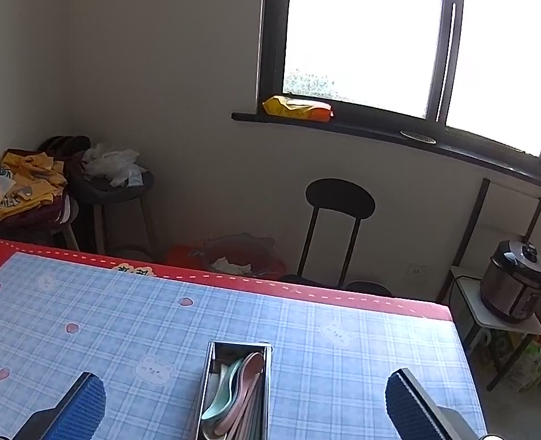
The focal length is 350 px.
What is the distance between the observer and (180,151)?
1.362 m

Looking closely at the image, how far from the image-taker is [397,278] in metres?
1.523

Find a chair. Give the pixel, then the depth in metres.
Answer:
(340,198), 1.196 metres

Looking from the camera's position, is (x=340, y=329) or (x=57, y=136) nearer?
(x=340, y=329)

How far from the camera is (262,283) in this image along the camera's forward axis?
715mm

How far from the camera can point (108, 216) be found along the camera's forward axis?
146.1cm

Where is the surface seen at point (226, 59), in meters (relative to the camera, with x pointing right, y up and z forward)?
(-0.150, 0.609, 1.201)

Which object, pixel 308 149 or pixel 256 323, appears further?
pixel 308 149

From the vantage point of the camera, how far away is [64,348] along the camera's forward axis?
0.494 m

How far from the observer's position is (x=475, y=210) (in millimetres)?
1328

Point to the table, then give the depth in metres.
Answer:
[358,378], 0.516 metres

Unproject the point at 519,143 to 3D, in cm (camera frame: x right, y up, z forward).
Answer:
(118.0, 41.3, 131.9)

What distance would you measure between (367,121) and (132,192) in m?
0.954

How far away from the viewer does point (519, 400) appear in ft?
4.147

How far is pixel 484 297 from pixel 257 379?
1.163 m

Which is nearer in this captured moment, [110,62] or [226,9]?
[226,9]

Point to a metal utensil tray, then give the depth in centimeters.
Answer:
(234, 435), 40.1 centimeters

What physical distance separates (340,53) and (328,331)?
1.100 m

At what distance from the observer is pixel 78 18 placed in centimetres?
112.7

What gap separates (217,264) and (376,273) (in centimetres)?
71.2
